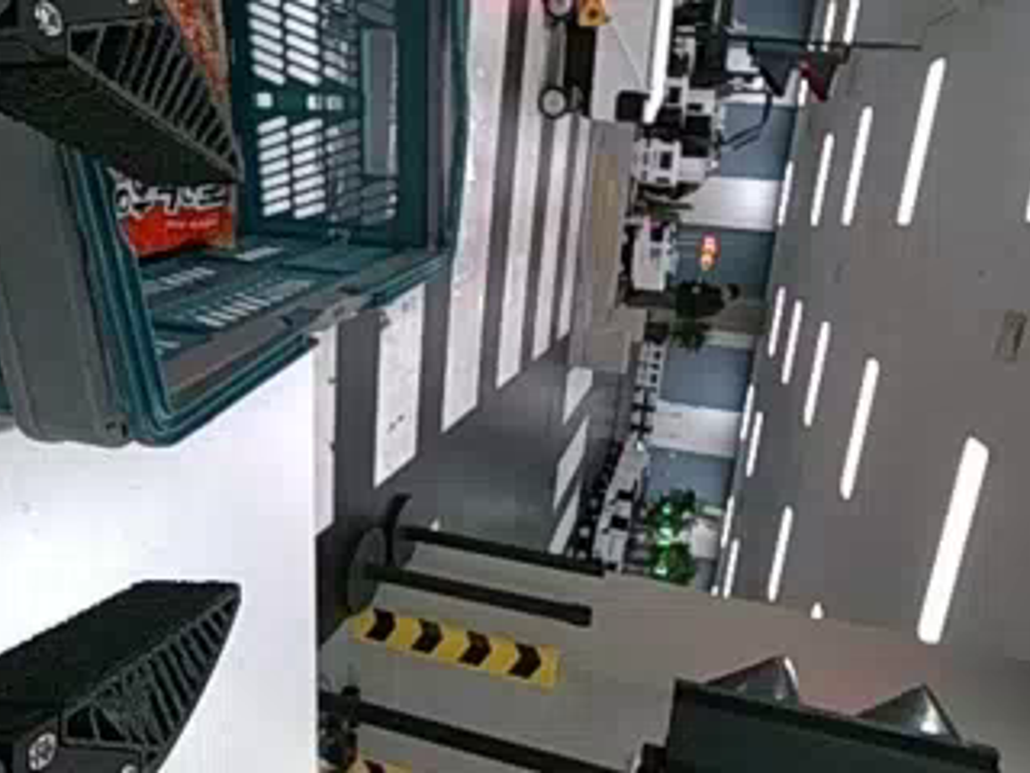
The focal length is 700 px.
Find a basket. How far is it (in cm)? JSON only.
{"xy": [133, 343], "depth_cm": 20.6}
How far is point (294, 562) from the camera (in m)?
0.64
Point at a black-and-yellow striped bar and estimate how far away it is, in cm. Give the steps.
Location: (461, 648)
Opposite edges: (352, 623), (559, 670)
Size in the image = sqrt((559 - 352)^2 + (670 - 623)^2) = 212 px
Physical size: about 80.1 cm
Depth = focal length * physical size / size in the image = 700 * 80.1 / 212 = 264.5 cm
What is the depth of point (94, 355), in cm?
20.5
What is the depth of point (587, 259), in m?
6.72
